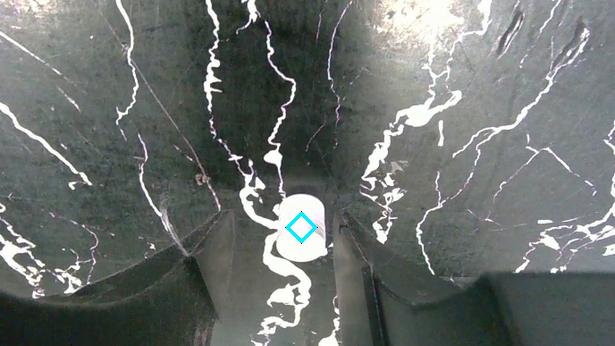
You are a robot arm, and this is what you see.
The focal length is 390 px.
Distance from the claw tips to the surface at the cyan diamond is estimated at 0.010 m.
